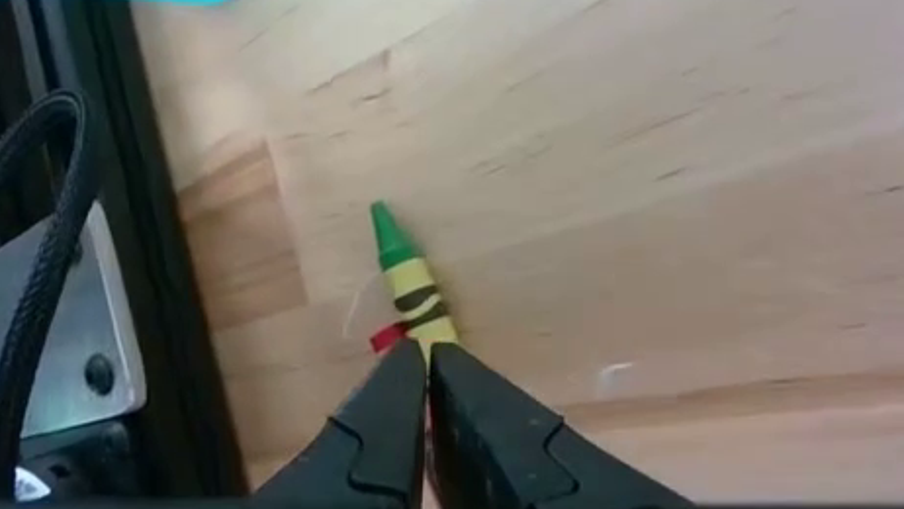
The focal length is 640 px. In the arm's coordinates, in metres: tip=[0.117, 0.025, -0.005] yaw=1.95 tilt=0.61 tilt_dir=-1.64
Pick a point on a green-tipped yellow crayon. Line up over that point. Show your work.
Green-tipped yellow crayon: pixel (406, 269)
Going straight down, the gripper lands at: (462, 351)
Offset right in the picture ≈ -0.011 m
Offset up in the picture ≈ 0.016 m
Picture right, in the arm's axes = (cos(yaw), sin(yaw)) = (cos(1.95), sin(1.95)) = (-0.370, 0.929)
Picture up, in the arm's axes = (-sin(yaw), cos(yaw)) = (-0.929, -0.370)
Move = offset right · picture right + offset up · picture up = -0.011 · (-0.370, 0.929) + 0.016 · (-0.929, -0.370) = (-0.011, -0.016) m
Goal = tip + move = (0.117, 0.025) + (-0.011, -0.016) = (0.106, 0.009) m
Distance to move = √((-0.011)² + (-0.016)²) = 0.019 m
Lined up before the move (within 0.02 m)? 0.019 < 0.02, so yes
